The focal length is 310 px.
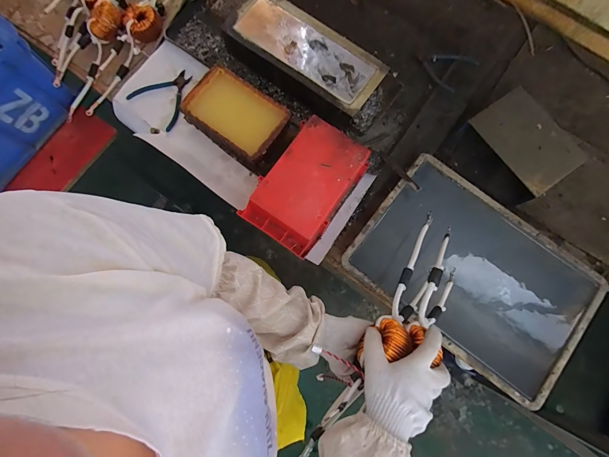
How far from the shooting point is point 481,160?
686 millimetres

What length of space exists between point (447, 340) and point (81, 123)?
0.94 metres

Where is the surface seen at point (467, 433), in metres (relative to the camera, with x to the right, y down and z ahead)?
(0.681, 0.853, 1.286)

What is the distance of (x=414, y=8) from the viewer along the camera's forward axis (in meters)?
0.77

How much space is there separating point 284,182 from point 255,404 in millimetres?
374

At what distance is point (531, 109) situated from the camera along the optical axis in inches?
25.31

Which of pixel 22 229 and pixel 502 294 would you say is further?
pixel 502 294

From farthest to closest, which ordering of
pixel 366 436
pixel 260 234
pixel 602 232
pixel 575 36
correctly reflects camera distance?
pixel 260 234, pixel 575 36, pixel 602 232, pixel 366 436

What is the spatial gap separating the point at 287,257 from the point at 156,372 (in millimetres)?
1233

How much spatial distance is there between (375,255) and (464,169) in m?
0.30

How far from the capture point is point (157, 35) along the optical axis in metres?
0.75

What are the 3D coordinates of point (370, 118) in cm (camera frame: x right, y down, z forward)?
(13.6, -22.6, 63.2)

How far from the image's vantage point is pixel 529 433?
4.227 feet

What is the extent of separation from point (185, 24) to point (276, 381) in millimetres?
806

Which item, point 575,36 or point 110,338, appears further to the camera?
point 575,36

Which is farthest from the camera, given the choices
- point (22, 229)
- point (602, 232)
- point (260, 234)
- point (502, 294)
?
point (260, 234)

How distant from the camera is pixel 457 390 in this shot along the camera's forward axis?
4.349 feet

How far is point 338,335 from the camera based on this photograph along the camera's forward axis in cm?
47.9

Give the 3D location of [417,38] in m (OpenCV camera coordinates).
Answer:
(0.274, -0.458, 0.744)

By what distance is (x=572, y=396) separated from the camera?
125.7 cm

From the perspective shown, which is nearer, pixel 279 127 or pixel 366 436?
pixel 366 436

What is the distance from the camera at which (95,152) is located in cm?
77.2

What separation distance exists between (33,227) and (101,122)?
2.329 ft
